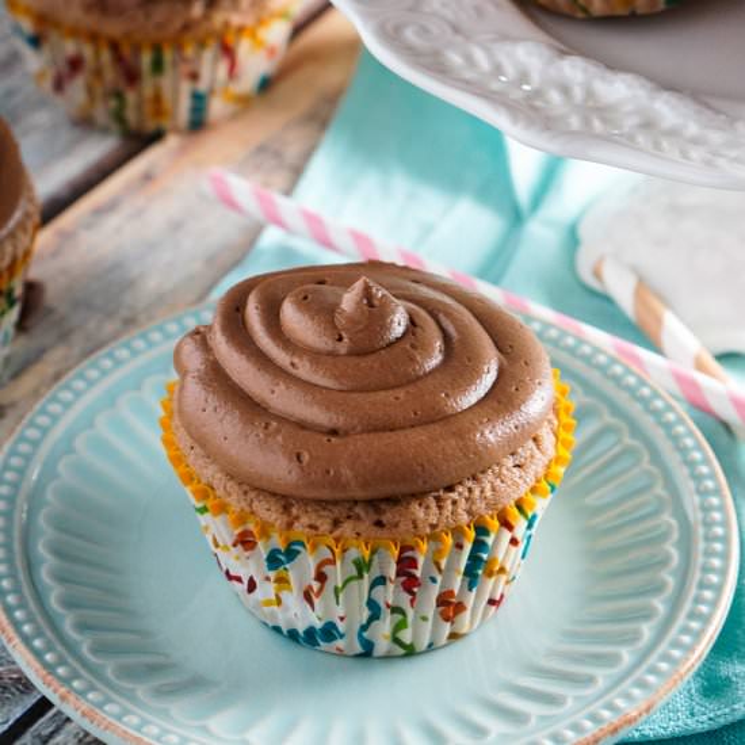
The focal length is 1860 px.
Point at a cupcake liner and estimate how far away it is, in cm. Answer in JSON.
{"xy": [373, 570], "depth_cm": 31.7}
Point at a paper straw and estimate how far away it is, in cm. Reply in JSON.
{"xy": [656, 318], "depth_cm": 41.0}
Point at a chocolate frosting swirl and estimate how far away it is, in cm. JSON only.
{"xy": [359, 382], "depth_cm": 31.1}
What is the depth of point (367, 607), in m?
0.33
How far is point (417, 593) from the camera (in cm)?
32.4
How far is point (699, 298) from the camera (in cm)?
41.7
